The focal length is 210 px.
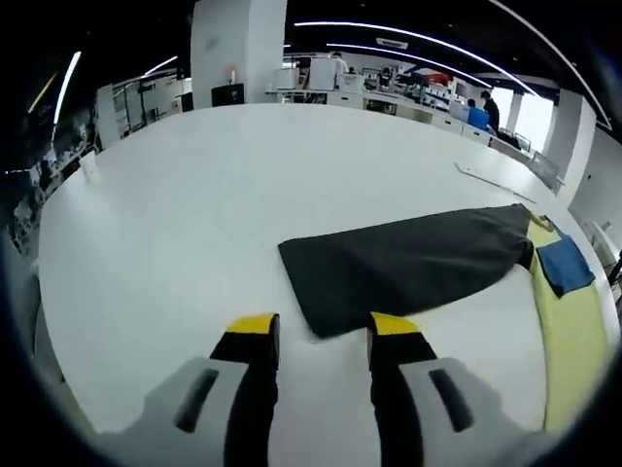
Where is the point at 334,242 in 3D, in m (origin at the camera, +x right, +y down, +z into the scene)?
(0.013, 0.013, 0.185)

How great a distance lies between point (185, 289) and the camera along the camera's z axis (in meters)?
0.138

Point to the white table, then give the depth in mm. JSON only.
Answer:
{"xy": [194, 204], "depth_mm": 224}

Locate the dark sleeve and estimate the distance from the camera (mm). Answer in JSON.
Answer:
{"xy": [408, 268], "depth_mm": 162}

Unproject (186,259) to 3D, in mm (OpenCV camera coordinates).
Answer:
(-126, 29, 161)

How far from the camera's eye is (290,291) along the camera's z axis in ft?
0.485

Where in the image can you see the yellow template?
[569, 341]

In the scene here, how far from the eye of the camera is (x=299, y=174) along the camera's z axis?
28.7 cm

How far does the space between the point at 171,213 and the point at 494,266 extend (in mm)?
387

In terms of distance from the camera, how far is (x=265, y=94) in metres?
2.169

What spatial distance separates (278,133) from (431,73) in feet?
22.175

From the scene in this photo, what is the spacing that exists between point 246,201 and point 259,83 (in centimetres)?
260.0

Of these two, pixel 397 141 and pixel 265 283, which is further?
pixel 397 141

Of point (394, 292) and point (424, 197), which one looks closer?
point (394, 292)

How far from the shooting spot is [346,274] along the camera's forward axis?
157 millimetres

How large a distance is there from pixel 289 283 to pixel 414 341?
10.4cm

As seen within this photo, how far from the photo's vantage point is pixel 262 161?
0.322 m

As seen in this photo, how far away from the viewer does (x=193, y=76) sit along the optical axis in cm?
176.0

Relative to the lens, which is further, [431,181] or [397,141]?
[397,141]

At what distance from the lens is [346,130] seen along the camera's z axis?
1.643ft
